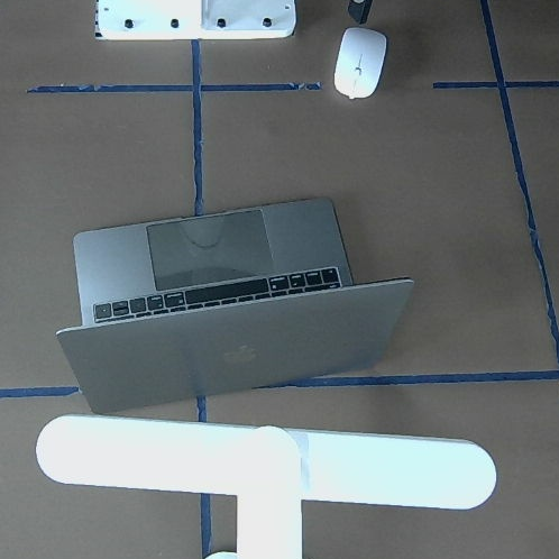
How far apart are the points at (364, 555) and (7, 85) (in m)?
0.705
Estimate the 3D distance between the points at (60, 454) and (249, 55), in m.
0.702
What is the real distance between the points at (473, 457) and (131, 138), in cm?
64.2
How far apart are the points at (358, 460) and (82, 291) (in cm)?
49.3
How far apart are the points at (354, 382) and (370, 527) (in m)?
0.153
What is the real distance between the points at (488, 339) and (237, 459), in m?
0.497
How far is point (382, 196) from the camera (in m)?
0.946
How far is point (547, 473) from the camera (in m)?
0.815
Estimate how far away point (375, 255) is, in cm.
91.2
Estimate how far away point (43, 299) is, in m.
0.873
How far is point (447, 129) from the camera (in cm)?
99.0
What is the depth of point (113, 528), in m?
0.775
